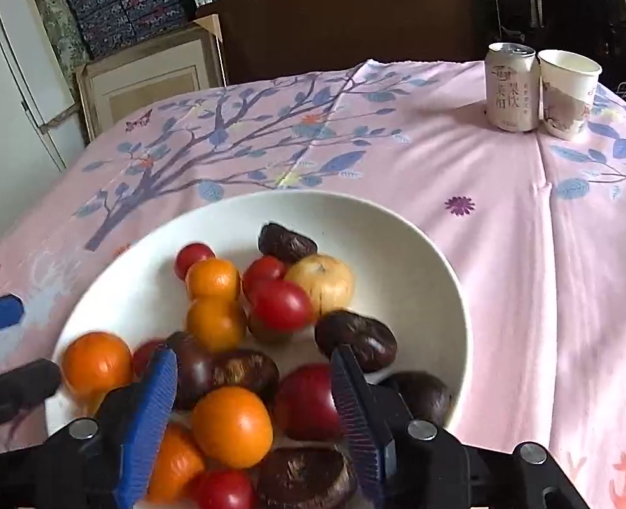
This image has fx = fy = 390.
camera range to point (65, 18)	46in
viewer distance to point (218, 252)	12in
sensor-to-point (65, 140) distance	52in
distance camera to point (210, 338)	8in
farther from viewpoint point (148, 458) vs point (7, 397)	point (7, 397)
